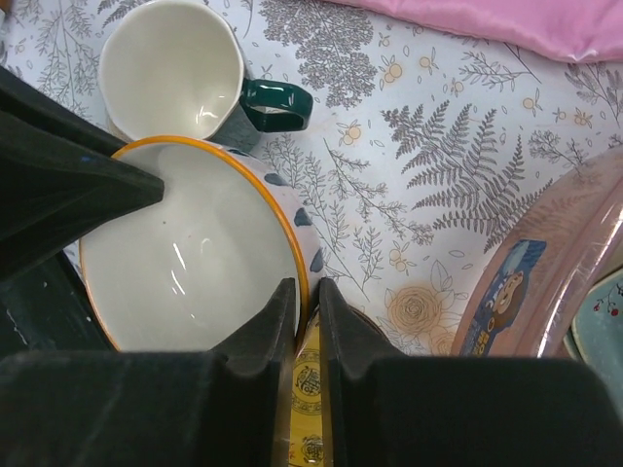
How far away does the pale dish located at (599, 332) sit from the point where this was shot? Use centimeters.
approximately 26.0 cm
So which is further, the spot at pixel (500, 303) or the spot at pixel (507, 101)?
the spot at pixel (507, 101)
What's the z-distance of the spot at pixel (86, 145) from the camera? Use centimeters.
approximately 14.4 cm
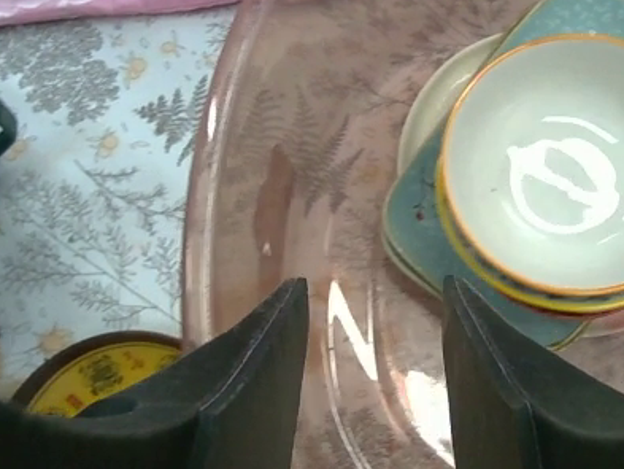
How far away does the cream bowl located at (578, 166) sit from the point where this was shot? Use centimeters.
approximately 25.6 cm
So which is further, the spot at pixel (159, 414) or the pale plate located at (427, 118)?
the pale plate located at (427, 118)
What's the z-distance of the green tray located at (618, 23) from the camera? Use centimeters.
approximately 36.5 cm
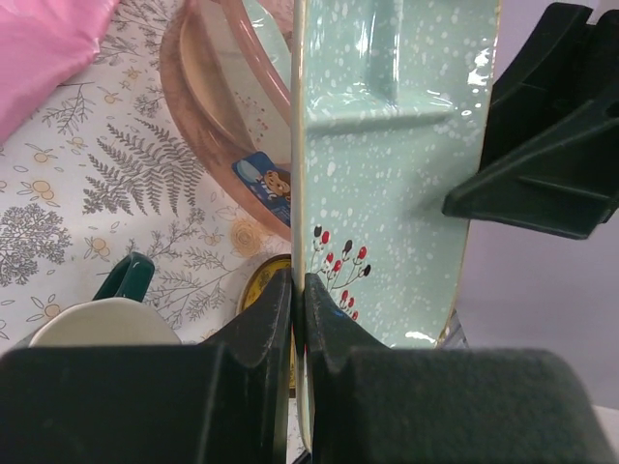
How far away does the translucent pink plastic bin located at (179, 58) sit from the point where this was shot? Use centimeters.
approximately 40.4 cm
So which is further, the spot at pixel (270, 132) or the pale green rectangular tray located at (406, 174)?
the spot at pixel (270, 132)
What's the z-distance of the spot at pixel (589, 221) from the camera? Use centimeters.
approximately 19.1 cm
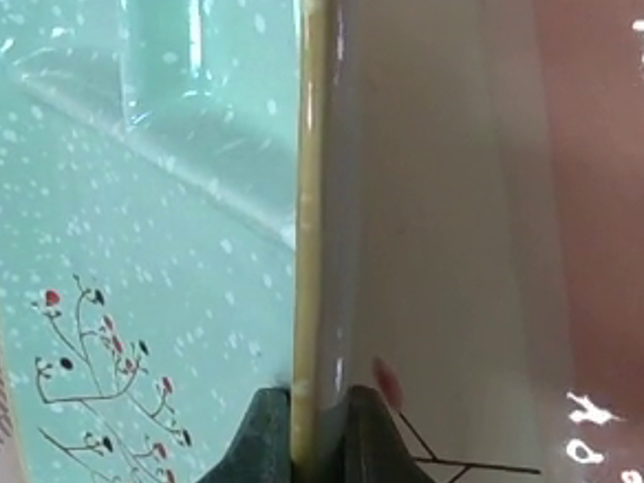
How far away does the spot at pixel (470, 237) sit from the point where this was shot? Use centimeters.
approximately 18.8 cm
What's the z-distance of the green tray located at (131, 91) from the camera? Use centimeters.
approximately 17.4 cm
